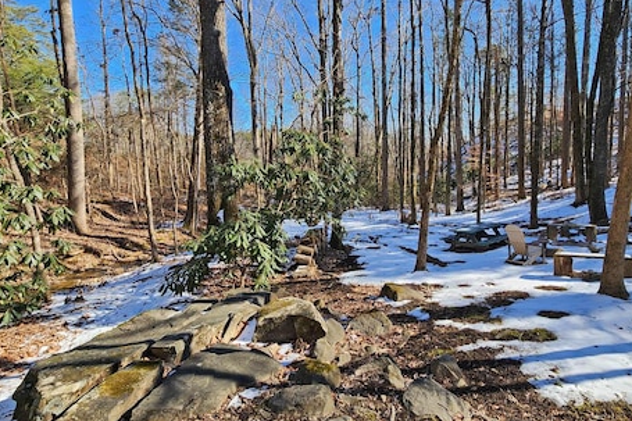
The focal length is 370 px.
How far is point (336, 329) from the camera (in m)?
4.05
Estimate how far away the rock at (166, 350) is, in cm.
337.3
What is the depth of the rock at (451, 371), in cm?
334.6
